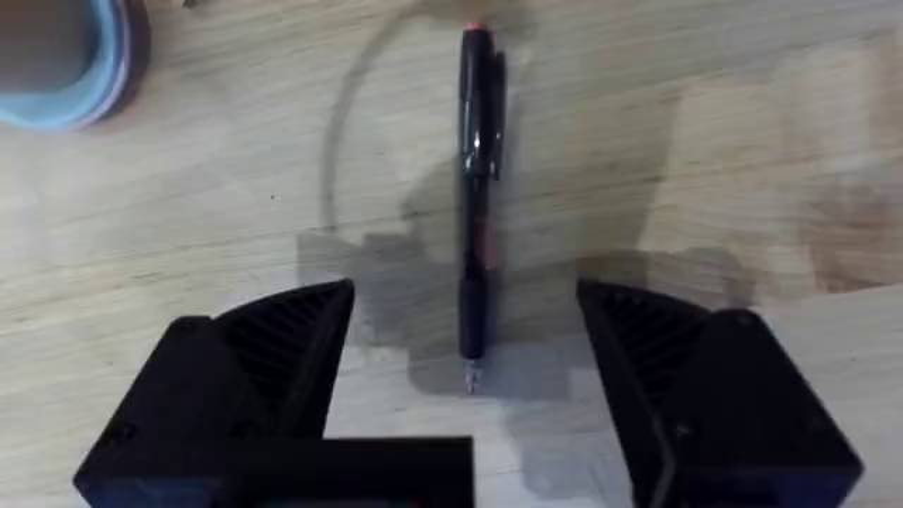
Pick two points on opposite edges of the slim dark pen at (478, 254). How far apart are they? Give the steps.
Physical size ≈ 14.4 cm
Edges: (475, 388), (484, 27)
Apparent size = √((484 - 475)² + (388 - 27)²) = 361 px
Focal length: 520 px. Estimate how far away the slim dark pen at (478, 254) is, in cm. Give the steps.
Depth = focal length · physical size / apparent size = 520 · 14.4 / 361 = 20.7 cm
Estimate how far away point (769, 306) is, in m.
0.199
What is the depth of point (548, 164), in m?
0.198
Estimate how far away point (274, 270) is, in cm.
22.6
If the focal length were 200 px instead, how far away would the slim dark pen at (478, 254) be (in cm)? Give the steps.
Depth = focal length · physical size / apparent size = 200 · 14.4 / 361 = 8.0 cm
